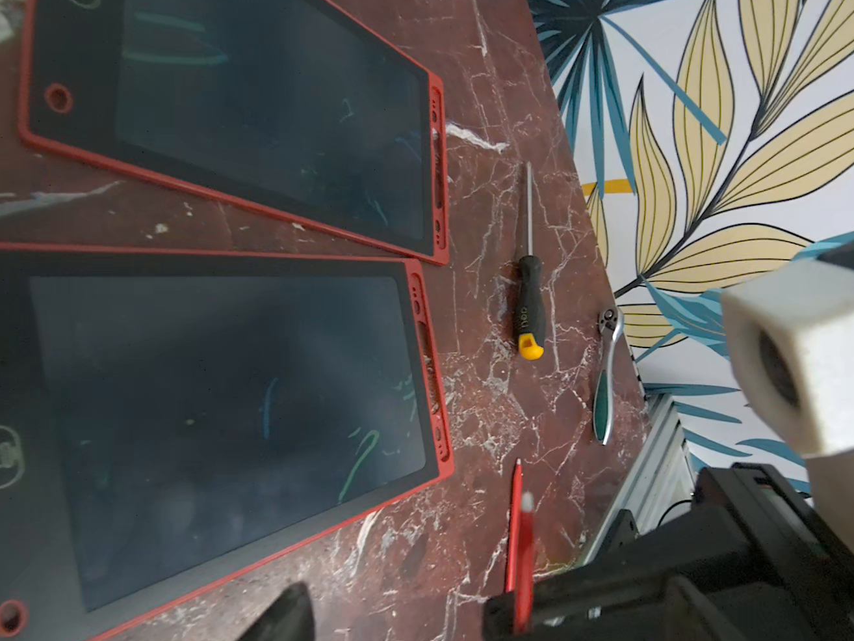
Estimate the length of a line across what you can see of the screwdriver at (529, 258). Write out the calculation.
Real span ≈ 19.0 cm
Endpoints: (529, 163), (529, 360)
Apparent span = 360 - 163 = 197 px
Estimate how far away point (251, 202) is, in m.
0.229
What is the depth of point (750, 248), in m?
0.507
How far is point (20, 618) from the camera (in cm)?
15.2
